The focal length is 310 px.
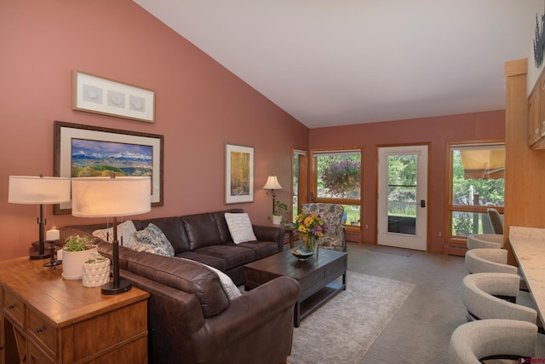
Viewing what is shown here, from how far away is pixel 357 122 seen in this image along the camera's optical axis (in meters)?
6.50

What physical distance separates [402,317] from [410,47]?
307 cm

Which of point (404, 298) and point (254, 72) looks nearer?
point (404, 298)

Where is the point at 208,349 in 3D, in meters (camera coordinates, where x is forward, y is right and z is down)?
(1.56, -0.33, 0.85)

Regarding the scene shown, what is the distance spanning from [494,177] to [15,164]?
663cm

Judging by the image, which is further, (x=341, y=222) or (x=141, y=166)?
(x=341, y=222)

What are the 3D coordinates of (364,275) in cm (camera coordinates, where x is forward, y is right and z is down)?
(438, 130, 133)

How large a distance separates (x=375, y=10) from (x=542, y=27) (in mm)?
1454

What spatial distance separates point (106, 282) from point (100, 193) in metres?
0.56

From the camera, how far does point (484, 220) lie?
5.33 metres

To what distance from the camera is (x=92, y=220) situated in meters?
3.44

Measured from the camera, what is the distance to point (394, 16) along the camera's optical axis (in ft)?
10.6

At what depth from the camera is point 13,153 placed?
284cm

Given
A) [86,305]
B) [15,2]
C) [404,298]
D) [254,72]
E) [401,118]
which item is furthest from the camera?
[401,118]

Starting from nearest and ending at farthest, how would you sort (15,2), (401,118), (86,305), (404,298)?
(86,305) < (15,2) < (404,298) < (401,118)

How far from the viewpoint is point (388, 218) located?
20.6 feet

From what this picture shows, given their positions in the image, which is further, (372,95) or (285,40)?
(372,95)

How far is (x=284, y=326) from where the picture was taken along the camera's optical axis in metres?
2.16

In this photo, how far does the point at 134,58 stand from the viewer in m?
3.75

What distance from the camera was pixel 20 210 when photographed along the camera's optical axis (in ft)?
9.48

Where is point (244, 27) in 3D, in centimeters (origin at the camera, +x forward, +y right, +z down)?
(385, -34, -192)

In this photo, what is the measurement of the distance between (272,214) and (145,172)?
8.83 feet

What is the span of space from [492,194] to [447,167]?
0.83 metres
